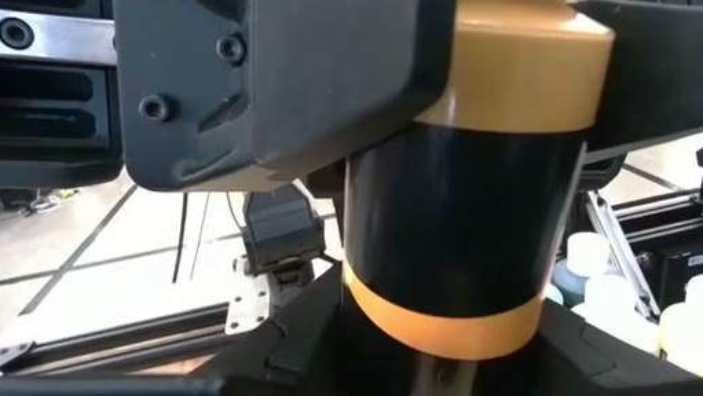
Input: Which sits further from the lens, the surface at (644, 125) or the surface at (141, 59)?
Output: Looks like the surface at (141, 59).
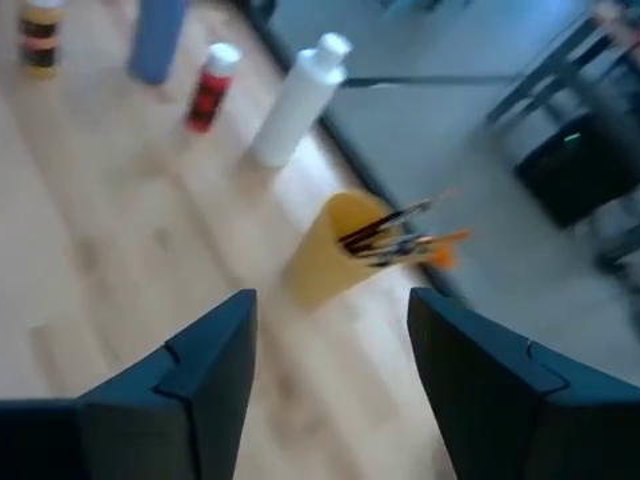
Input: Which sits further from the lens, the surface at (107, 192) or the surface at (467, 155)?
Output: Looks like the surface at (467, 155).
